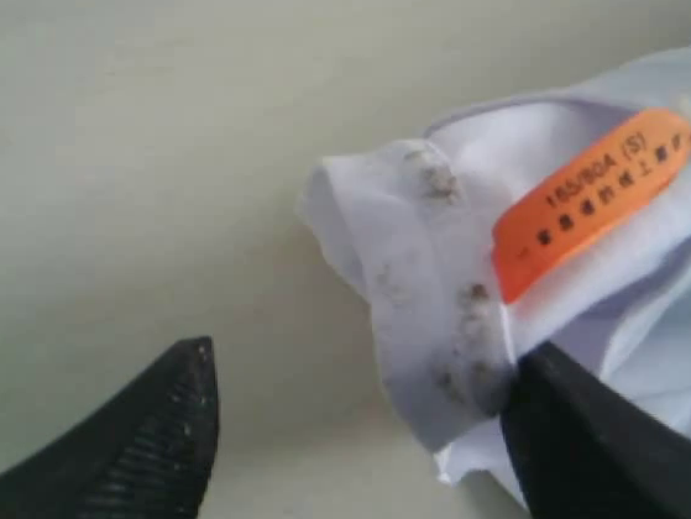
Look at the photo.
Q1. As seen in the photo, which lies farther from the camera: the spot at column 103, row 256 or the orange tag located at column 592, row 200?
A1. The spot at column 103, row 256

